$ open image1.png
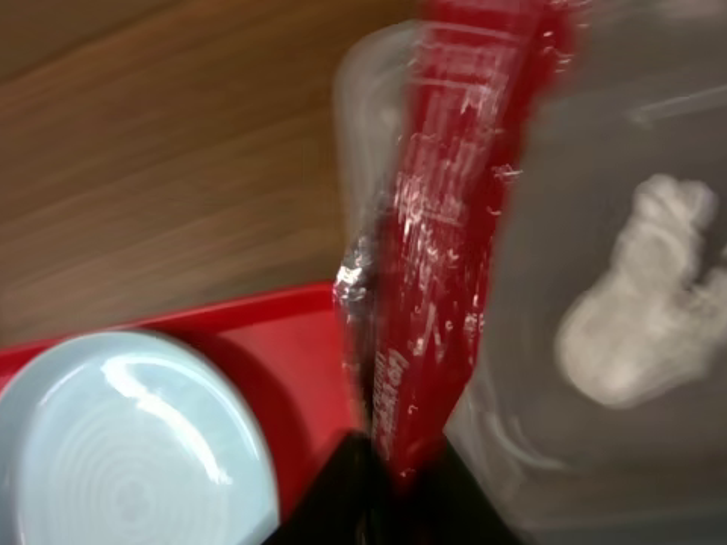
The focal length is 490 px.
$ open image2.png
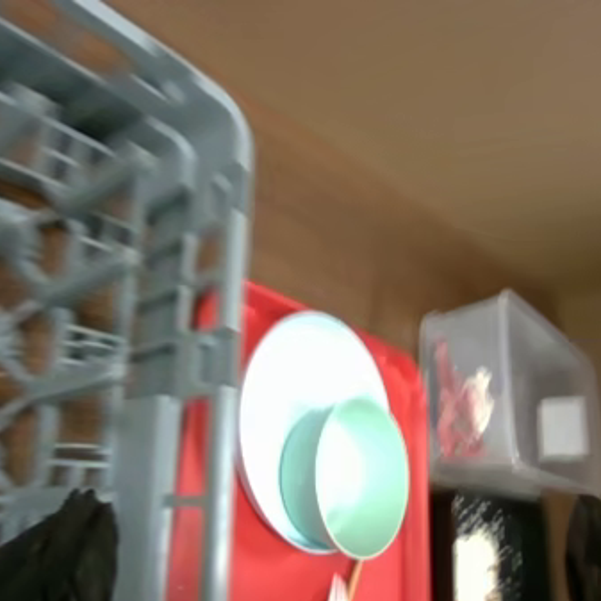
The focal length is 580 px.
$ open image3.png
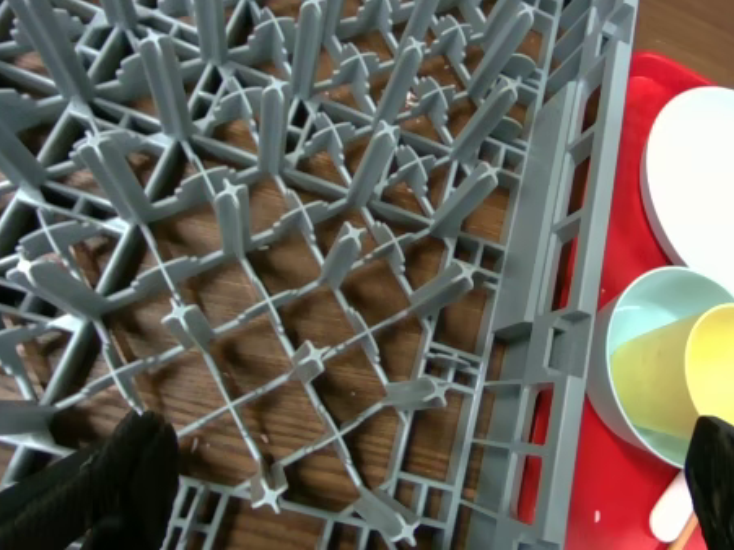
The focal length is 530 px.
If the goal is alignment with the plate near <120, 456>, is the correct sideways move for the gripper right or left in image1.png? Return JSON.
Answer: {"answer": "left"}
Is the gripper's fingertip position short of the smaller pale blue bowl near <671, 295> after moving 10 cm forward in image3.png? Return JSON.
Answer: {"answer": true}
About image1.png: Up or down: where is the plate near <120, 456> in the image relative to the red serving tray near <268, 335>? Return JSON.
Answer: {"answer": "down"}
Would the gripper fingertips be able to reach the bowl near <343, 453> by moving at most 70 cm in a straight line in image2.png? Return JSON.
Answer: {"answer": true}
